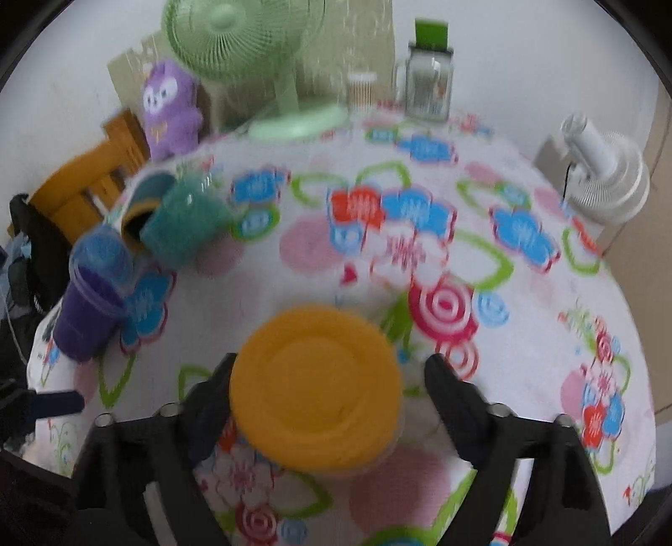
Find the distance between pixel 433,81 and pixel 523,153. I need it in inches.
17.4
Could you work out the distance between pixel 496,311 and pixel 415,242, in inches?
3.4
How far away does pixel 523,153 sit from the point where this was shot, in inches?
19.8
depth check: pixel 458,313 beyond pixel 415,242? Yes or no?
No
Which is farther from the spot the photo was taken from, pixel 433,81 or pixel 496,311?
pixel 433,81
How much distance separates the camera from pixel 387,422, in inches?
2.5
From where this photo was taken, how far away is pixel 243,497, in inches?
4.4
Distance from pixel 243,497 to pixel 458,313, in inches?
7.3
